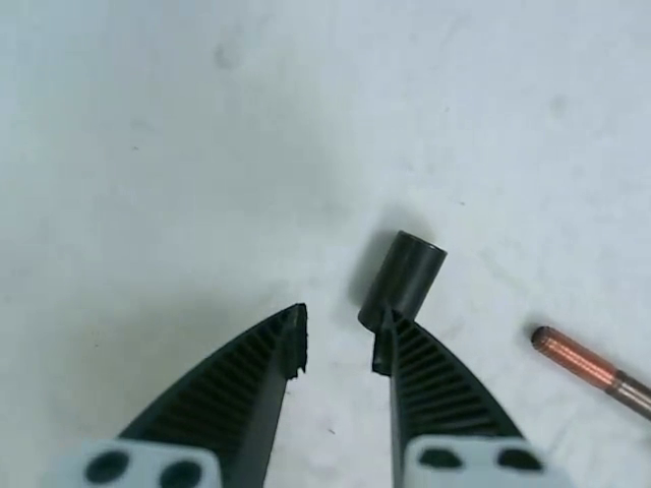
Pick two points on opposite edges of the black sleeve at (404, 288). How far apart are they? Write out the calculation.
Physical span ≈ 1.8 cm
Edges: (376, 275), (424, 298)
Span in pixels = √((424 - 376)² + (298 - 275)²) = 53 px
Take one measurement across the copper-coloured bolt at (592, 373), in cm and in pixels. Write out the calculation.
Physical span ≈ 1.0 cm
Edges: (587, 383), (602, 357)
Span in pixels = √((602 - 587)² + (383 - 357)²) = 30 px
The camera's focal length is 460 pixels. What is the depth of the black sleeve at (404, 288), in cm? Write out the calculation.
Depth = focal length × physical span / span in pixels = 460 × 1.8 / 53 = 15.6 cm
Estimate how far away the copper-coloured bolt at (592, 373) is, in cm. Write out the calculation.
Depth = focal length × physical span / span in pixels = 460 × 1.0 / 30 = 15.3 cm
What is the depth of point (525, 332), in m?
0.166
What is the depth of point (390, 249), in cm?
16.1
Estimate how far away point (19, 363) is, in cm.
17.2
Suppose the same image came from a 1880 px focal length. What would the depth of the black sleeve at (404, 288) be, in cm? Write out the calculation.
Depth = focal length × physical span / span in pixels = 1880 × 1.8 / 53 = 63.8 cm
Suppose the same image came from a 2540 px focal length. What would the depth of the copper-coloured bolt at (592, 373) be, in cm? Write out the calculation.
Depth = focal length × physical span / span in pixels = 2540 × 1.0 / 30 = 84.7 cm
